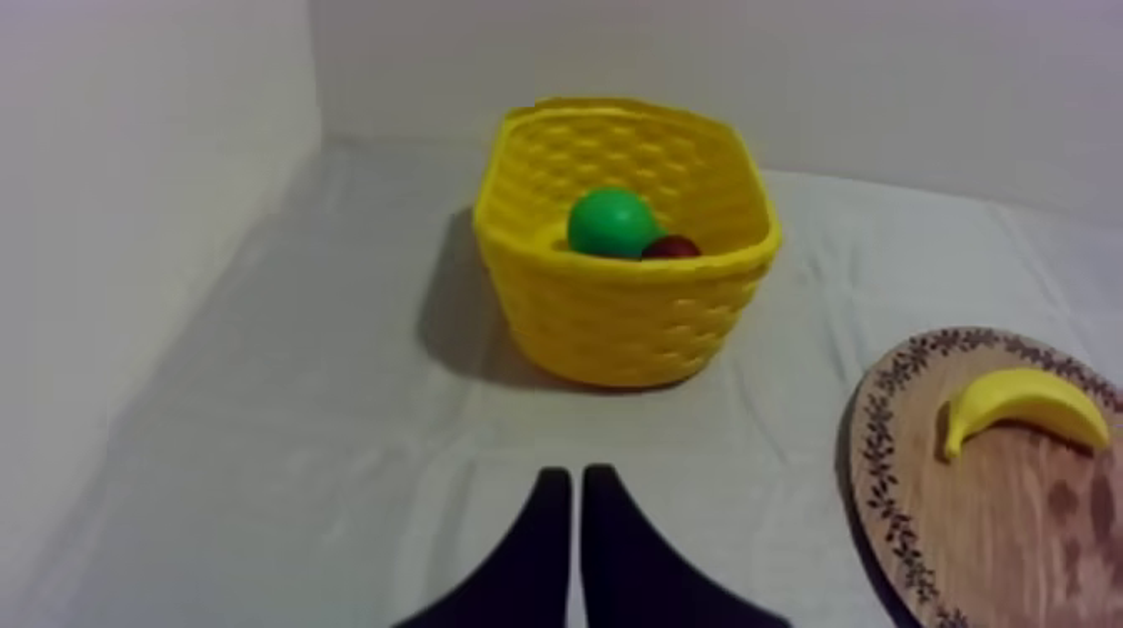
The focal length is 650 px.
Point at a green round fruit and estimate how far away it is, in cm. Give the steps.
Pixel: (614, 222)
Edge pixels: (569, 222), (657, 222)
Apparent size = 657 − 569 = 88 px
Physical size ≈ 6.4 cm
Depth = focal length × physical size ÷ apparent size = 650 × 6.4 ÷ 88 = 47.3 cm
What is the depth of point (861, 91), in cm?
59.4
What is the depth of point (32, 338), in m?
0.291
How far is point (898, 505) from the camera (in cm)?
32.2
